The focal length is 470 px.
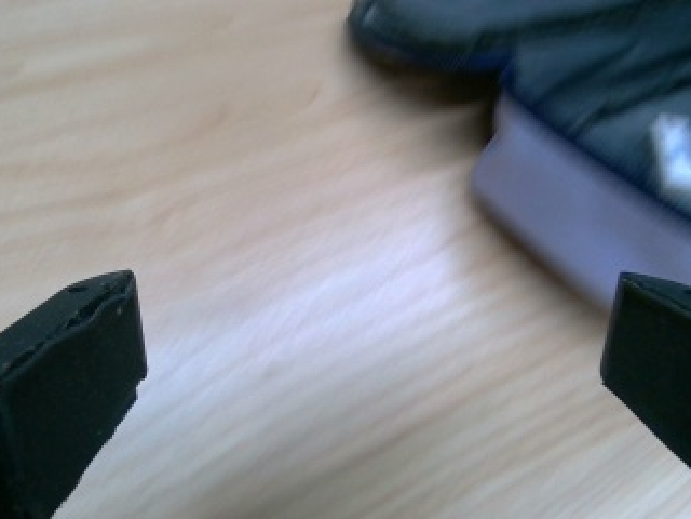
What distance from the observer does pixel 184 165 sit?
0.18 m

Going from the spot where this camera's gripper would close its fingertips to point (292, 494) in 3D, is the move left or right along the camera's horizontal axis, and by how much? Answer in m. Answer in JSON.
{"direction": "left", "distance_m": 0.019}

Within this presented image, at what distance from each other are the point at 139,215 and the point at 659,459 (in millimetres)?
187

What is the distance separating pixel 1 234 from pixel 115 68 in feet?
0.32

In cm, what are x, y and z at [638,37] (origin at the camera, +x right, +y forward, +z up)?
(12.5, 20.5, 9.5)

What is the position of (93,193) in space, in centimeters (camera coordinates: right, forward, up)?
(-9.4, 17.1, 2.5)

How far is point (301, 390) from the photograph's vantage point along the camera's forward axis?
14.1 cm

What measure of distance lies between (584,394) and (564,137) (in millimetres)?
80

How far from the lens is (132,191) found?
0.17 metres

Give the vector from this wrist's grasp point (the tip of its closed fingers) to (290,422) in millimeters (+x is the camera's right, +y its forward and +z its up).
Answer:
(-20, 21, -40)

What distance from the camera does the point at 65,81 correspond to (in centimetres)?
20.2

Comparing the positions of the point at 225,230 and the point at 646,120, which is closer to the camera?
the point at 225,230

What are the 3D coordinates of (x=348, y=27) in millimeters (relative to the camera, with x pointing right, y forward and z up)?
(2, 248, 123)

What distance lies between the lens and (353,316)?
15.6 cm

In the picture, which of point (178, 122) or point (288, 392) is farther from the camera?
point (178, 122)

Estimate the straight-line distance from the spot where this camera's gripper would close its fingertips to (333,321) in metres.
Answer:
0.04

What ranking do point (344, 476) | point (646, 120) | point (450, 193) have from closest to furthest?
point (344, 476)
point (450, 193)
point (646, 120)

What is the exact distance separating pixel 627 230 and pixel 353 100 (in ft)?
0.42

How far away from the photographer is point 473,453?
137mm

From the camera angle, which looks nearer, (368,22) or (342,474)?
(342,474)

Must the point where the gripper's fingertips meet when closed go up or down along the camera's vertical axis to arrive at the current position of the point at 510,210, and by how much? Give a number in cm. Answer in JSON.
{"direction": "up", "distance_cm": 2.4}

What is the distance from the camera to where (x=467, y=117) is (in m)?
0.22

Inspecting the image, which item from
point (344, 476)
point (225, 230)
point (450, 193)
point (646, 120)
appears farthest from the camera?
point (646, 120)

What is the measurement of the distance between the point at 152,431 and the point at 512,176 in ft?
0.45

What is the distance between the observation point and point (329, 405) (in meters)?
0.14

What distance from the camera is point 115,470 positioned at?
12.3cm
